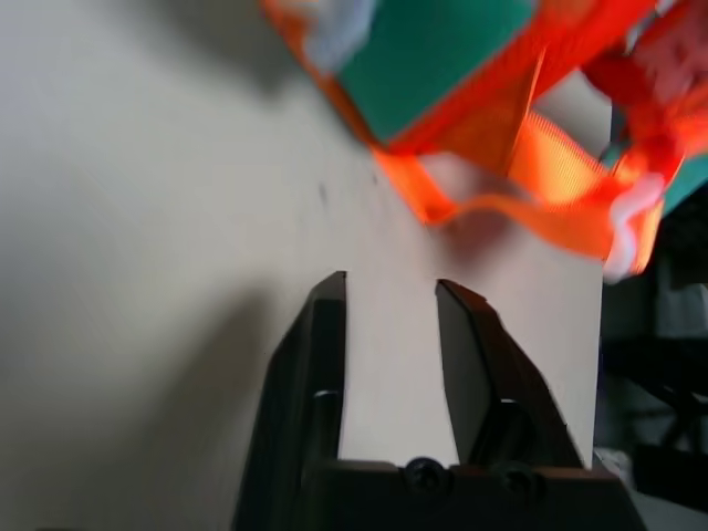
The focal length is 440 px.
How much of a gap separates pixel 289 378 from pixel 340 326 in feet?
0.057

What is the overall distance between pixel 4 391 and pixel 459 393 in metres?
0.133

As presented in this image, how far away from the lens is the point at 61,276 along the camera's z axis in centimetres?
14.6

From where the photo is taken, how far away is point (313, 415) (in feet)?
0.259

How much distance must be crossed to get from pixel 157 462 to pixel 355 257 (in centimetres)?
11.5

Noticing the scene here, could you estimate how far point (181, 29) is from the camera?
19.8 cm

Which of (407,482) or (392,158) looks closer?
(407,482)

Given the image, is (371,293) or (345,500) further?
(371,293)

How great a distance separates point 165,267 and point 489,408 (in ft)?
0.422

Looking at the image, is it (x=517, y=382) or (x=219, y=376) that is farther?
(x=219, y=376)

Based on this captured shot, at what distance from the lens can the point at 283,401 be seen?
80 mm

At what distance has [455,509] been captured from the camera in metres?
0.058

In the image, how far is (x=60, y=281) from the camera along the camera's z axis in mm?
146

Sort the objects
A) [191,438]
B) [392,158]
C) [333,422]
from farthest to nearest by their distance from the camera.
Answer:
[392,158] > [191,438] > [333,422]

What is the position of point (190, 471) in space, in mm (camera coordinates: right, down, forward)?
(-57, 71, 151)

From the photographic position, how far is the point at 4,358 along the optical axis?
5.22 inches

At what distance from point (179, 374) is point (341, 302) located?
0.275ft

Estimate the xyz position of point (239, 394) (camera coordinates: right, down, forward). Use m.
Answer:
(-0.043, 0.048, 0.164)

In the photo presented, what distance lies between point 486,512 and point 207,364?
0.414ft

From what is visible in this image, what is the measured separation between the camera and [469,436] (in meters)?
0.093

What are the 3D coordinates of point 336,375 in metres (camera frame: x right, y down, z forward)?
(-0.003, 0.021, 0.085)

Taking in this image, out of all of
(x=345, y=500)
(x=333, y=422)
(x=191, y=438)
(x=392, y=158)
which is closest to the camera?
(x=345, y=500)

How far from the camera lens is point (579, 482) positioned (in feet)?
0.204
